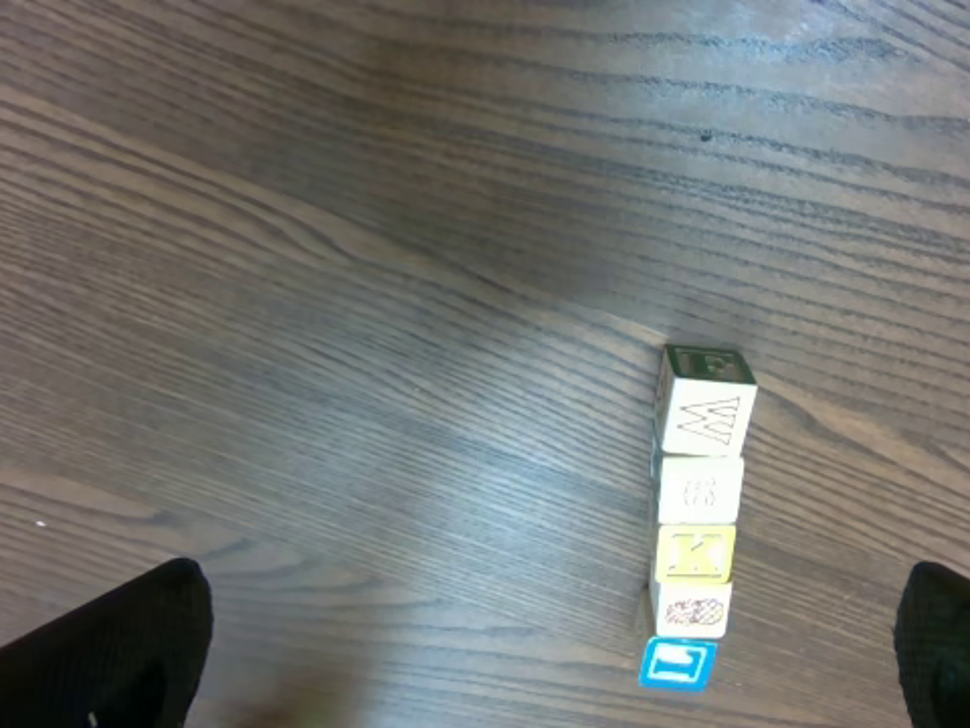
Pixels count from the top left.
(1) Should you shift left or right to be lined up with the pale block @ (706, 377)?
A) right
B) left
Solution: A
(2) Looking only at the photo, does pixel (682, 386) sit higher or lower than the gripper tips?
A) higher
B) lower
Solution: A
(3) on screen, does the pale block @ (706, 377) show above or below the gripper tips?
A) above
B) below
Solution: A
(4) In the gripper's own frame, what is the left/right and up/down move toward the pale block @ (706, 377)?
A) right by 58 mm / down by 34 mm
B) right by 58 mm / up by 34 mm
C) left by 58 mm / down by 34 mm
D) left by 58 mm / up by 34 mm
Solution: A
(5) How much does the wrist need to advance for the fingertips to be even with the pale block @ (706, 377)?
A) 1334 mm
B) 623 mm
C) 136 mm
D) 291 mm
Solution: C
